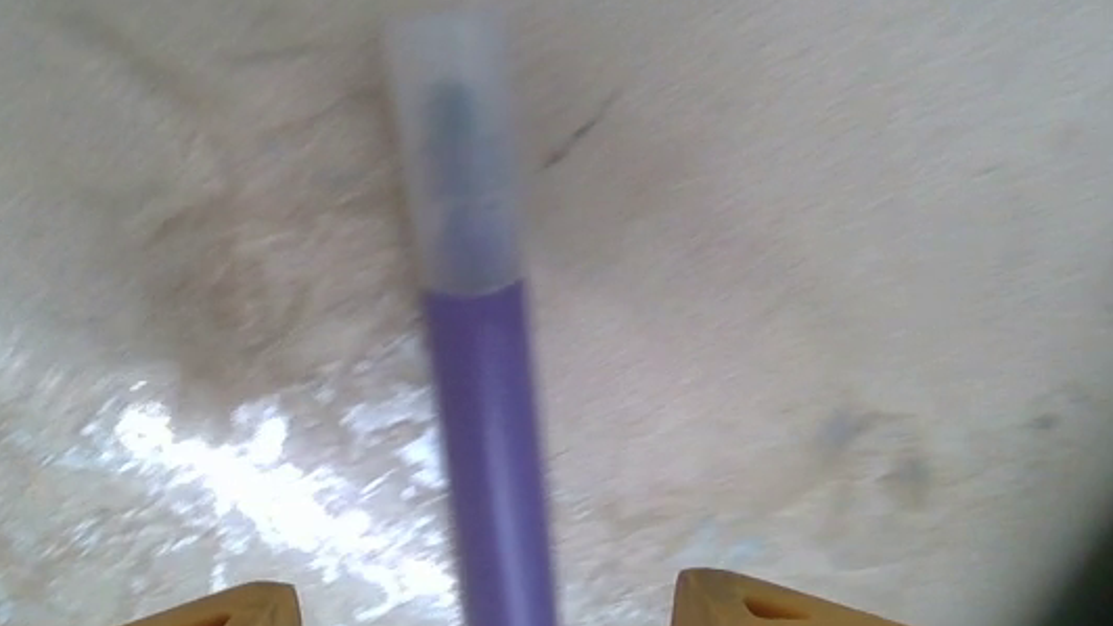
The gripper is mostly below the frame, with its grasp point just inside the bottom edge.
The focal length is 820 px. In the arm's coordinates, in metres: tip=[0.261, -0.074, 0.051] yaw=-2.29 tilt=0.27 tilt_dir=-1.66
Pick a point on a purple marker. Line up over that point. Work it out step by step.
Purple marker: at (492, 505)
Spot straight below the gripper: (425, 458)
Gap right in the picture ≈ 0.010 m
Gap up in the picture ≈ -0.005 m
Picture right, in the arm's axes = (cos(yaw), sin(yaw)) = (cos(-2.29), sin(-2.29)) = (-0.659, -0.752)
Picture up, in the arm's axes = (-sin(yaw), cos(yaw)) = (0.752, -0.659)
Move = gap right × picture right + gap up × picture up = 0.010 × (-0.659, -0.752) + (-0.005) × (0.752, -0.659) = (-0.010, -0.004) m
New position = tip + move = (0.261, -0.074) + (-0.010, -0.004) = (0.251, -0.078) m
Distance to move = √((-0.010)² + (-0.004)²) = 0.011 m
Lined up before moving (within 0.02 m)? 0.011 < 0.02, so yes
